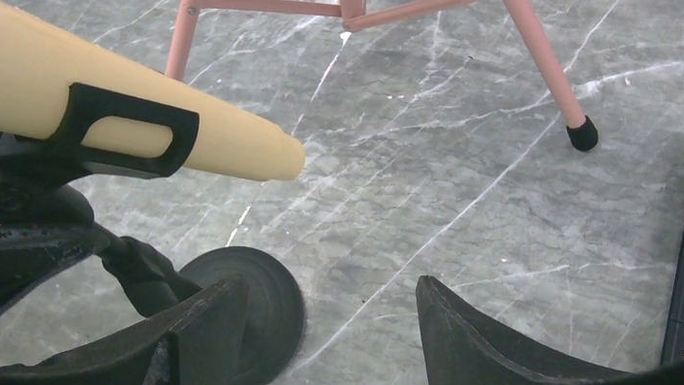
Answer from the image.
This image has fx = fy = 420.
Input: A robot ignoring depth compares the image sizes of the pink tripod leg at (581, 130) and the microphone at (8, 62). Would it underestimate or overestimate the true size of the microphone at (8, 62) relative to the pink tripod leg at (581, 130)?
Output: overestimate
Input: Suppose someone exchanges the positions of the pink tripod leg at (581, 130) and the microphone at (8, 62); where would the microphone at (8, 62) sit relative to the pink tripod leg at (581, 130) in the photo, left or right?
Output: right
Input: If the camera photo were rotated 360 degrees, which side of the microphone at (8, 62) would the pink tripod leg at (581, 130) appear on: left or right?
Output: right
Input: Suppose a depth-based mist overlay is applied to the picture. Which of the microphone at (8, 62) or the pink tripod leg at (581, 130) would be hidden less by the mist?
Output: the microphone
